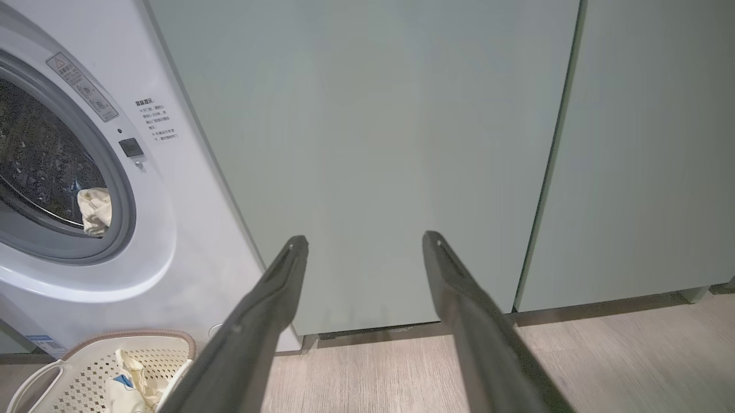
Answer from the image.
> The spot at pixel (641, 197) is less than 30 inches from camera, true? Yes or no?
Yes
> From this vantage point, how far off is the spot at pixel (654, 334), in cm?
Roughly 53 centimetres from the viewpoint.
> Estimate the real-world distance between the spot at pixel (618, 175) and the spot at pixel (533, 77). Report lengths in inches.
Just about 8 inches.
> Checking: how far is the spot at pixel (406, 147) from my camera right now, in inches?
About 13 inches.
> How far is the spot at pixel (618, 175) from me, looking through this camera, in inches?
15 inches.
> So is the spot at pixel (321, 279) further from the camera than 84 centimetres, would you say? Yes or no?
No
